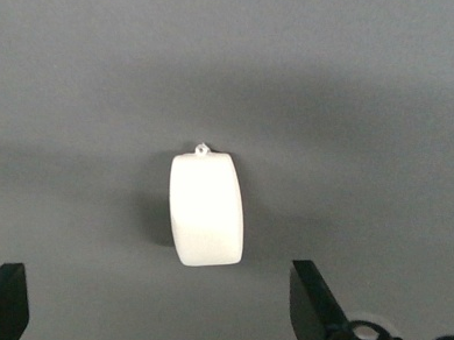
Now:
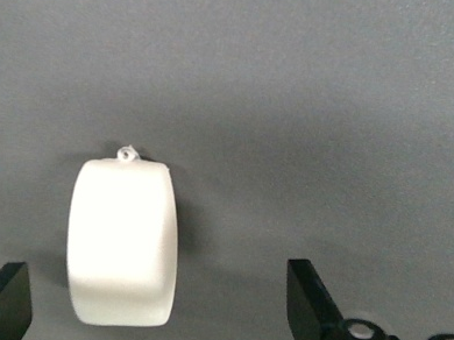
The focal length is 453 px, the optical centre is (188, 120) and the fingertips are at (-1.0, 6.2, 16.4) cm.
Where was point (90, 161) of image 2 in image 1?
[176, 156]
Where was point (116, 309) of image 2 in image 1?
[206, 257]
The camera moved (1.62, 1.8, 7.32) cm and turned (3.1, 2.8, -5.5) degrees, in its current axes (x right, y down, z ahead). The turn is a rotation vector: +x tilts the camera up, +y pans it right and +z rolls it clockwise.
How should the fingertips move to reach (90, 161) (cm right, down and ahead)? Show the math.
Same point in image 1: (176, 156)
Lens distortion: small
Corrected for the turn = (176, 156) rotated by (-3.1, -2.8, 5.5) degrees = (149, 178)
Parallax in x = 149 - 90 = 59 px
Pixels from centre = 149 - 188 = -39 px
Depth = (focal length × move right - pixels from centre × move ahead) / parallax = (453 × 1.62 - (-39) × 7.32) / 59 = (733.86 - (-285.48)) / 59 = 1019.34 / 59 = 17.3 cm
Right of the camera = (x - centre x) × depth / focal length = (90 - 188) × 17.3 / 453 = -3.7 cm
Down from the camera = (y - centre y) × depth / focal length = (161 - 120) × 17.3 / 453 = 1.6 cm
Offset = (right, down, depth) - fingertips = (-3.7, 1.6, 17.3) - (-1.0, 6.2, 16.4) = (-2.7, -4.6, 0.9) cm
If I closed now, would that point be between the fingertips? no
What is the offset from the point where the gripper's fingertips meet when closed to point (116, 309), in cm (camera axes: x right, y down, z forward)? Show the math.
Same point in image 1: (206, 257)
Lens distortion: small
Corrected for the turn = (206, 257) rotated by (-3.1, -2.8, 5.5) degrees = (169, 284)
Parallax in x = 169 - 116 = 53 px
Pixels from centre = 169 - 188 = -19 px
Depth = (focal length × move right - pixels from centre × move ahead) / parallax = (453 × 1.62 - (-19) × 7.32) / 53 = (733.86 - (-139.08)) / 53 = 872.94 / 53 = 16.5 cm
Right of the camera = (x - centre x) × depth / focal length = (116 - 188) × 16.5 / 453 = -2.6 cm
Down from the camera = (y - centre y) × depth / focal length = (309 - 120) × 16.5 / 453 = 6.9 cm
Offset = (right, down, depth) - fingertips = (-2.6, 6.9, 16.5) - (-1.0, 6.2, 16.4) = (-1.6, 0.7, 0.1) cm
If I closed now, would that point be between the fingertips? yes
